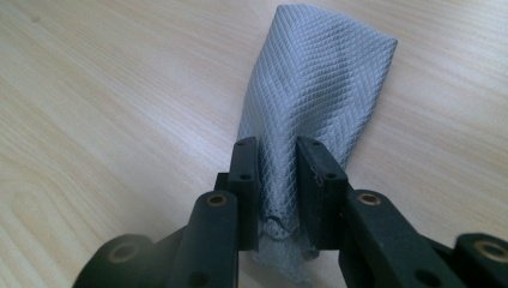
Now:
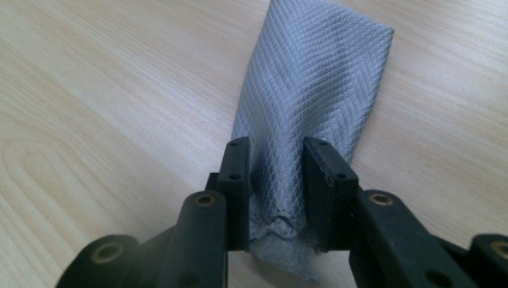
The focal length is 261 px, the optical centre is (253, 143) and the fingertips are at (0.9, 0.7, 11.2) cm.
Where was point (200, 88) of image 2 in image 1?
[190, 120]
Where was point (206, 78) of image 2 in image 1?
[197, 110]
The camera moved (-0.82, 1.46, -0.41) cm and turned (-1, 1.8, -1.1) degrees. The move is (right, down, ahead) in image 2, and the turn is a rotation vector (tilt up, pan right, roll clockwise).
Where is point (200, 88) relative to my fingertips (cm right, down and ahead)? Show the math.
Same point in image 1: (190, 120)
Lens distortion: small
Corrected for the turn = (190, 120) rotated by (1, -1.8, 1.1) degrees = (182, 114)
Disparity in y = 114 - 88 = 26 px
Pixels from centre = 114 - 143 = -29 px
Depth = (focal length × move down - pixels from centre × move ahead) / disparity = (261 × 1.46 - (-29) × (-0.41)) / 26 = (381.06 - 11.89) / 26 = 369.17 / 26 = 14.2 cm
Right of the camera = (x - centre x) × depth / focal length = (200 - 253) × 14.2 / 261 = -2.9 cm
Down from the camera = (y - centre y) × depth / focal length = (88 - 143) × 14.2 / 261 = -3.0 cm
From the fingertips = (right, down, depth) - fingertips = (-2.9, -3.0, 14.2) - (0.9, 0.7, 11.2) = (-3.8, -3.7, 3.0) cm
If I closed now, would that point be between the fingertips? no
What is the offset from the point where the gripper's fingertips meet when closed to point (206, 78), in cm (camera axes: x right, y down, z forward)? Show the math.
Same point in image 1: (197, 110)
Lens distortion: small
Corrected for the turn = (197, 110) rotated by (1, -1.8, 1.1) degrees = (189, 104)
Disparity in y = 104 - 78 = 26 px
Pixels from centre = 104 - 143 = -39 px
Depth = (focal length × move down - pixels from centre × move ahead) / disparity = (261 × 1.46 - (-39) × (-0.41)) / 26 = (381.06 - 15.99) / 26 = 365.07 / 26 = 14.0 cm
Right of the camera = (x - centre x) × depth / focal length = (206 - 253) × 14.0 / 261 = -2.5 cm
Down from the camera = (y - centre y) × depth / focal length = (78 - 143) × 14.0 / 261 = -3.5 cm
From the fingertips = (right, down, depth) - fingertips = (-2.5, -3.5, 14.0) - (0.9, 0.7, 11.2) = (-3.4, -4.2, 2.8) cm
If I closed now, would that point be between the fingertips? no
